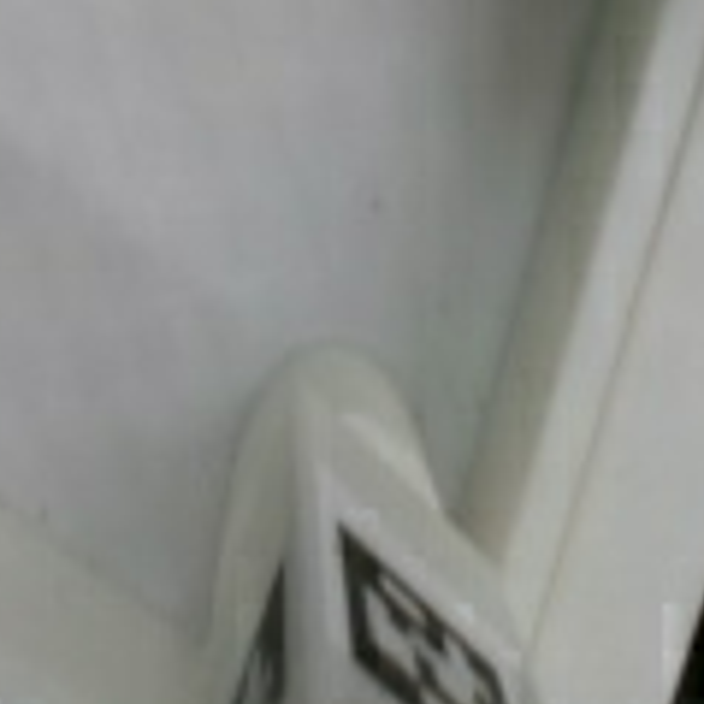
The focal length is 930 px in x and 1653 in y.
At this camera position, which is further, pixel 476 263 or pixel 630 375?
pixel 476 263

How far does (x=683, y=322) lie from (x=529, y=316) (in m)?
0.02

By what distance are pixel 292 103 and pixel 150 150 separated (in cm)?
2.1

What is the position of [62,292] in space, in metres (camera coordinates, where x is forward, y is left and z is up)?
(0.142, 0.043, 0.005)

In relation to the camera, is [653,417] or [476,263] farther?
[476,263]

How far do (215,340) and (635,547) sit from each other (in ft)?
0.21

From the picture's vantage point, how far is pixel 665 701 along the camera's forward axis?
5.11 inches

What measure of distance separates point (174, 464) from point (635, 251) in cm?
7.2

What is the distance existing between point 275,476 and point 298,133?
0.04 m

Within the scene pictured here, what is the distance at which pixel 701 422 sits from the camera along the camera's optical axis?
0.12 metres

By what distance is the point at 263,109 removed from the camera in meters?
0.14

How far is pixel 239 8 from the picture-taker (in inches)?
5.49

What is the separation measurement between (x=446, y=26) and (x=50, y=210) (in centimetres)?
6.1

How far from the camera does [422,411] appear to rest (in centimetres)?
14.8

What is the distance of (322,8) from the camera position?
0.14 meters

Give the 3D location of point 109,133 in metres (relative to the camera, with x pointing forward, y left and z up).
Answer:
(0.140, 0.036, 0.018)

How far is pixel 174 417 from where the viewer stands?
146mm

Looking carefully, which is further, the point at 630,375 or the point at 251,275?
the point at 251,275

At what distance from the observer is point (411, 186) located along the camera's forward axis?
144 millimetres

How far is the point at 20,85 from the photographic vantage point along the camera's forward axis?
0.14 meters

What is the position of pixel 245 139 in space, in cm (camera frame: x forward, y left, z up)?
(14.2, 1.6, 1.8)
